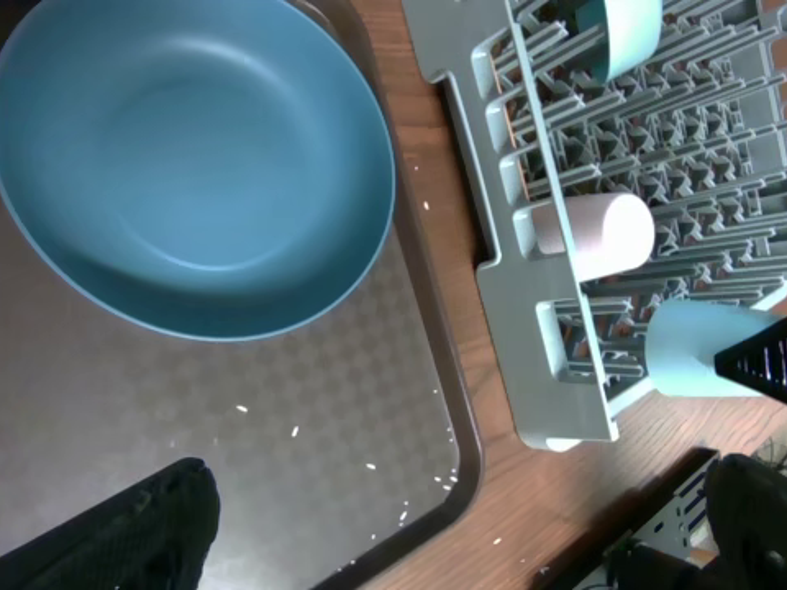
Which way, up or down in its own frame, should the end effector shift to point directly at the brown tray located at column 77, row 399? down
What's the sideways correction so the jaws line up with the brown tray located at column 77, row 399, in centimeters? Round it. left 20
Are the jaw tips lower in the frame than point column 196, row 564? no
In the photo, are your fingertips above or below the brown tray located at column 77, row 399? below
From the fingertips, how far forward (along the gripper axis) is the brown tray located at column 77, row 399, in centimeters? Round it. 16
